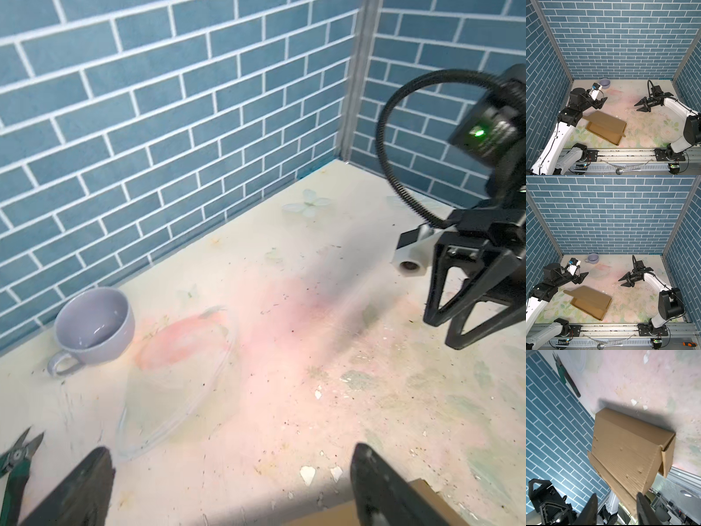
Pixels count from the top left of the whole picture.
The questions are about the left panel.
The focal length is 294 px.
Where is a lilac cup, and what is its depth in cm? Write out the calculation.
Position in the image: (93, 328)
Edges: (77, 296), (97, 364)
Size in the image = sqrt((97 - 77)**2 + (364 - 296)**2) = 71 px
Physical size ~ 11.7 cm
Distance = focal length * physical size / size in the image = 294 * 11.7 / 71 = 48.4 cm
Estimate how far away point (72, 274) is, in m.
0.578
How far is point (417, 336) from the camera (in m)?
0.479
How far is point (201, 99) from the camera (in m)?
0.549
